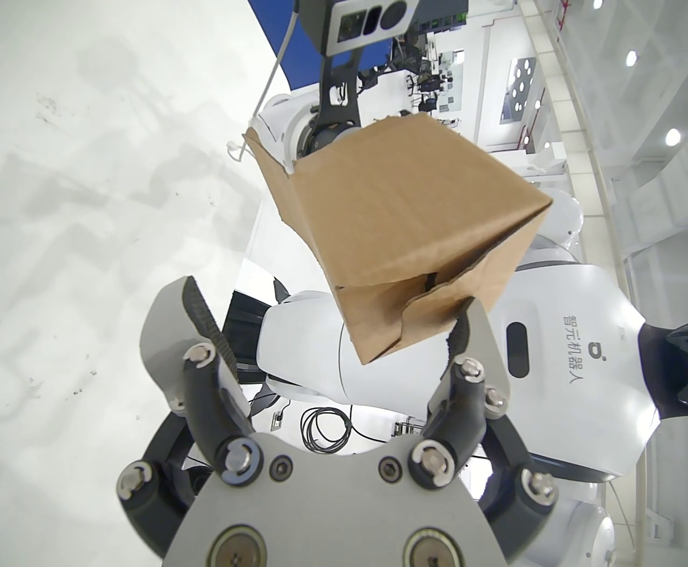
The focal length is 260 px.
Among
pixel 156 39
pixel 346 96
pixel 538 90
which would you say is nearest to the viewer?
pixel 346 96

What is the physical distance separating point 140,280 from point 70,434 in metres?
0.17

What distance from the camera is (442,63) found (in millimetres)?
5177

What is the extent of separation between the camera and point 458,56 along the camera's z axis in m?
5.03

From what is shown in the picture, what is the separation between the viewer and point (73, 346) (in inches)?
8.99

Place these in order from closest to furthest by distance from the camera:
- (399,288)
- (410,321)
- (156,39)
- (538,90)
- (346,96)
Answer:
(399,288) → (410,321) → (346,96) → (156,39) → (538,90)

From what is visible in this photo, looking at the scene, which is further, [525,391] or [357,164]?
[525,391]

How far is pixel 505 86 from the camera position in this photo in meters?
5.16

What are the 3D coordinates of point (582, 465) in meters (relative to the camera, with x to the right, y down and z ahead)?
(0.292, 0.206, 0.272)

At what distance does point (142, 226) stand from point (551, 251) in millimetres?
578

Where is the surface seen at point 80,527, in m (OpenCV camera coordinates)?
(-0.257, 0.239, 0.221)

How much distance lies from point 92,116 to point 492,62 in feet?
24.45

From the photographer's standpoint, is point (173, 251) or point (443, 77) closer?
point (173, 251)

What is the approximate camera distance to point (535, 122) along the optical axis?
17.222ft

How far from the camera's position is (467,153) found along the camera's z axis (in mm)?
102

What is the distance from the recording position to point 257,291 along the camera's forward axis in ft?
3.28

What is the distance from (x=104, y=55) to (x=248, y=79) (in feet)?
0.81

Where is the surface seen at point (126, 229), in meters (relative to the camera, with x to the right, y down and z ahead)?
(-0.228, -0.067, 0.271)

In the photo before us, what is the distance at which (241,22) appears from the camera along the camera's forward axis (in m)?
0.40

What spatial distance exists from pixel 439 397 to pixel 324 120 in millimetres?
224

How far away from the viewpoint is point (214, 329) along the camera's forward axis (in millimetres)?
93

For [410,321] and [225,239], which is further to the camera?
[225,239]

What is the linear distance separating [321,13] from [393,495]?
199mm
